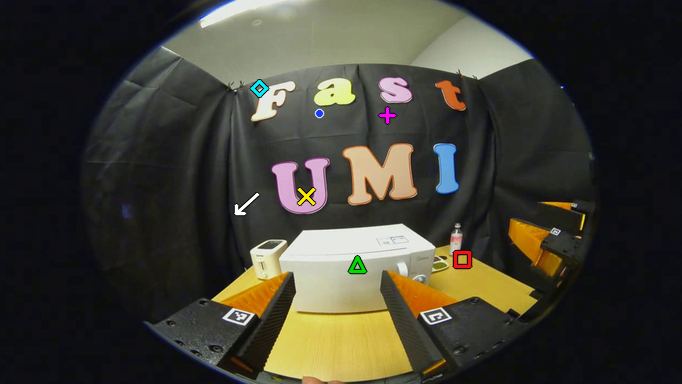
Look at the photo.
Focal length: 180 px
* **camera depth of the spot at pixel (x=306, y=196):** 83.2 centimetres.
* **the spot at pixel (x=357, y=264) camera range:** 37.0 centimetres.
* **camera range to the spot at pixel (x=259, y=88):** 82.3 centimetres.
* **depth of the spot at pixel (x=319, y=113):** 81.7 centimetres.
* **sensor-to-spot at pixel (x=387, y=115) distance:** 80.2 centimetres.
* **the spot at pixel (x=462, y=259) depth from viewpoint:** 59.5 centimetres.
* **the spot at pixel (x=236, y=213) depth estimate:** 82.2 centimetres.
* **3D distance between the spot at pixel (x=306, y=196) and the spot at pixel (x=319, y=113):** 49.0 centimetres.
